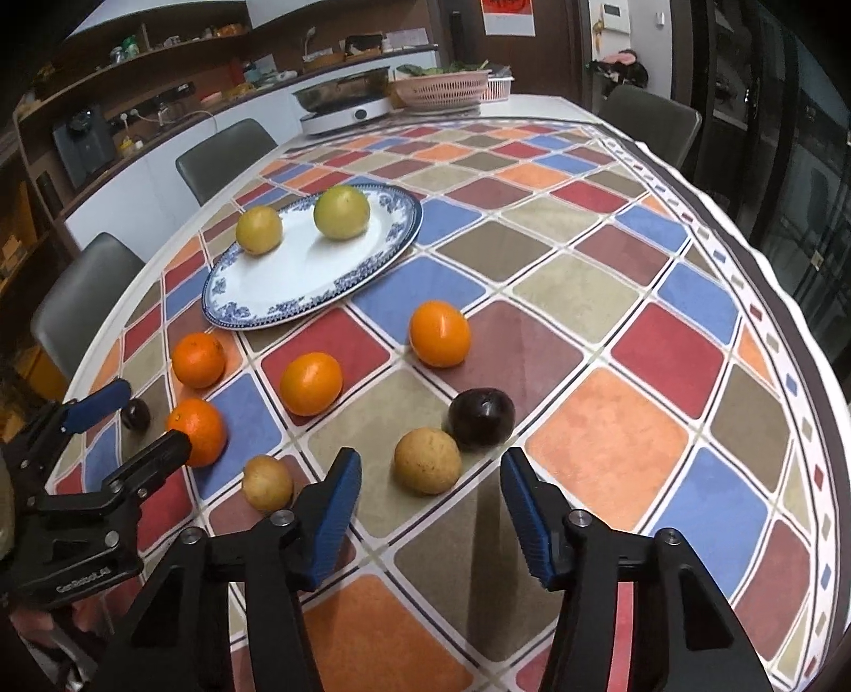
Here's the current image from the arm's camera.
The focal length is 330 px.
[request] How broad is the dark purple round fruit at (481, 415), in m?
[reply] 0.030
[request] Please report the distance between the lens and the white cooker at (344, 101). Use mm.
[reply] 573
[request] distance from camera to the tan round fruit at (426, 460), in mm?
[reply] 124
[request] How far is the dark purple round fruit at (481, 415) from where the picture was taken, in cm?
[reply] 13.2
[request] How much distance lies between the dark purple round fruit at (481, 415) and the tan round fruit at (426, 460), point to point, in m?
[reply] 0.029
